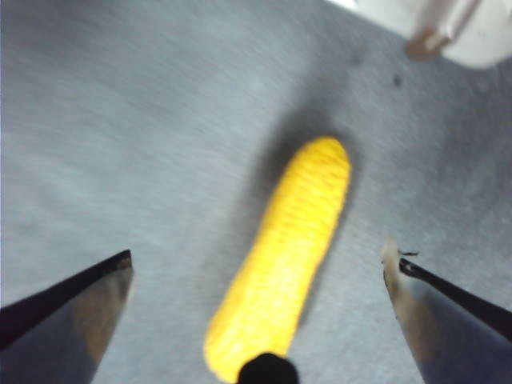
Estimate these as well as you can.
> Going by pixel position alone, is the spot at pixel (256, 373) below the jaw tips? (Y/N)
Y
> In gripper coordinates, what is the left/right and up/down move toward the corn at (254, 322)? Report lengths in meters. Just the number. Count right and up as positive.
[-0.004, -0.052]
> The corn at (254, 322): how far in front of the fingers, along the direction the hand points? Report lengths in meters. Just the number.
0.027
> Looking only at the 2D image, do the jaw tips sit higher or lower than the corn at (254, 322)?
higher
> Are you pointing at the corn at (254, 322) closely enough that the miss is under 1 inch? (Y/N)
N
